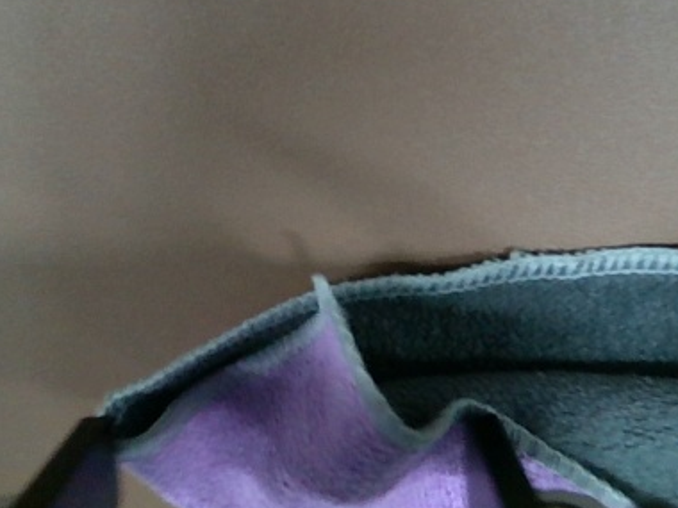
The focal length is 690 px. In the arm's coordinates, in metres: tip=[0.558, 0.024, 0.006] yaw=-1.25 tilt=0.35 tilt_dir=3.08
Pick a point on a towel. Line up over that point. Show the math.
Towel: pixel (309, 435)
Where the gripper would land: (290, 430)
Gap right in the picture ≈ 0.007 m
Gap up in the picture ≈ 0.015 m
Picture right, in the arm's axes = (cos(yaw), sin(yaw)) = (cos(-1.25), sin(-1.25)) = (0.315, -0.949)
Picture up, in the arm's axes = (-sin(yaw), cos(yaw)) = (0.949, 0.315)
Move = gap right * picture right + gap up * picture up = 0.007 * (0.315, -0.949) + 0.015 * (0.949, 0.315) = (0.016, -0.002) m
Target = tip + move = (0.558, 0.024) + (0.016, -0.002) = (0.574, 0.022) m
Distance to move = sqrt(0.016^2 + (-0.002)^2) = 0.016 m
Lined up before the move (within 0.02 m)? 0.016 < 0.02, so yes
